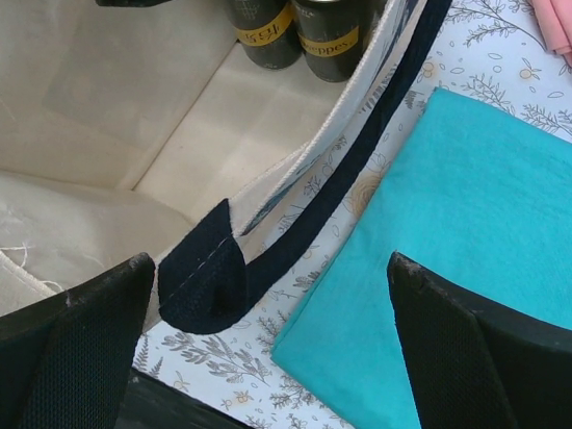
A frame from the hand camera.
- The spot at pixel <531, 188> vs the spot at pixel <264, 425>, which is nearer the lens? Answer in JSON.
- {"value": "spot at pixel <531, 188>"}
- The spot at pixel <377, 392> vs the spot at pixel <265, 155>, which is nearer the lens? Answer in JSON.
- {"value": "spot at pixel <377, 392>"}
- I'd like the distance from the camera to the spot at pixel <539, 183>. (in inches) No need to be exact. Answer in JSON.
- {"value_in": 12}
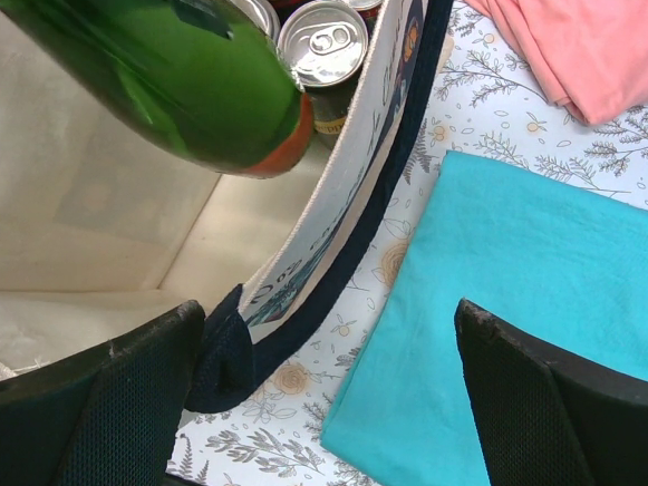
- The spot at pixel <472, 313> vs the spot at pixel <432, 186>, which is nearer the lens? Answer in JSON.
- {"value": "spot at pixel <472, 313>"}
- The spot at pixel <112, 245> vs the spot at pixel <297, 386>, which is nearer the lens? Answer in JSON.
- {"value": "spot at pixel <112, 245>"}
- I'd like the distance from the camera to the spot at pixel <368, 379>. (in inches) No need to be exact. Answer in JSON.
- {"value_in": 14}
